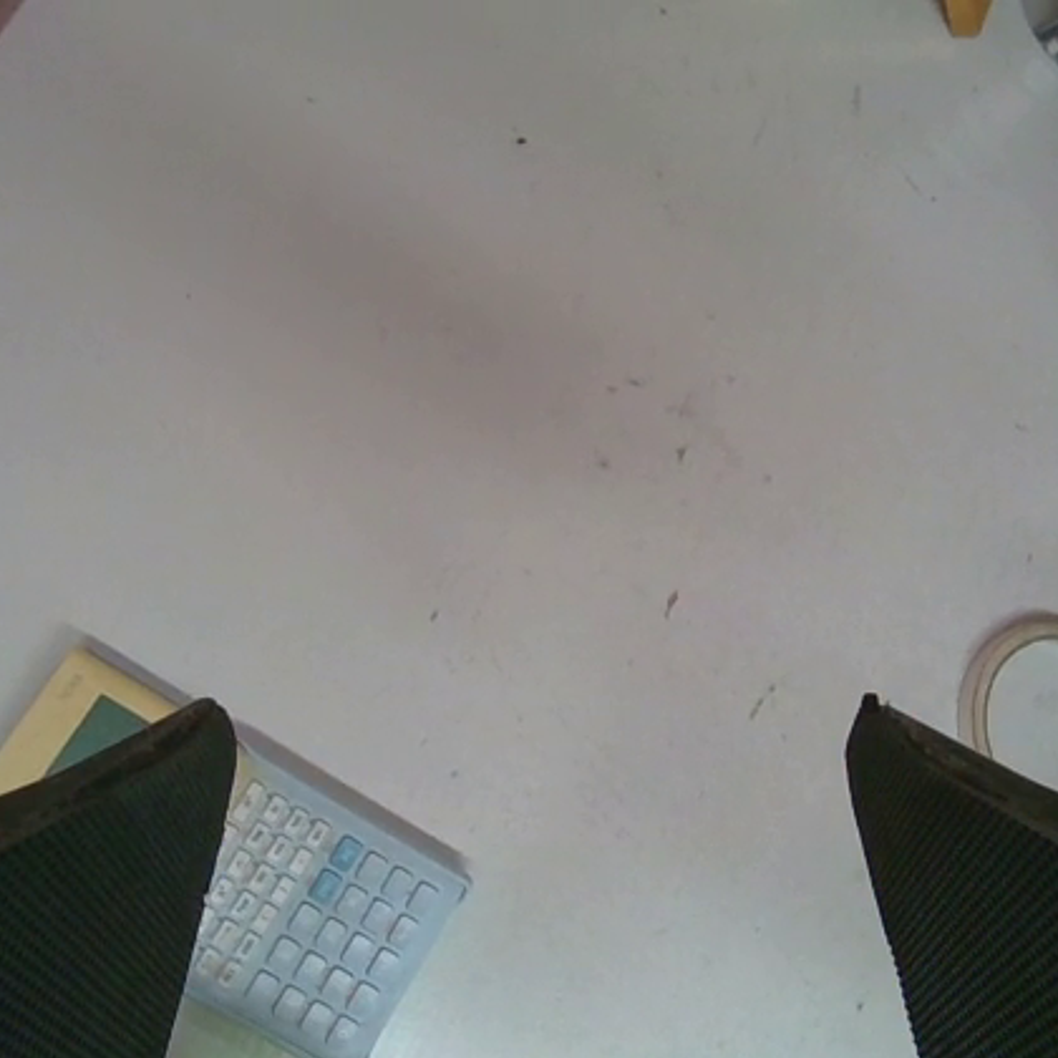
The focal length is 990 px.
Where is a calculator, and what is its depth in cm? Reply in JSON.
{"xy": [328, 905], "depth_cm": 34.7}
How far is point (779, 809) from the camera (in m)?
0.41
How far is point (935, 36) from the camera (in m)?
0.47
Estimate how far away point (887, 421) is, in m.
0.44
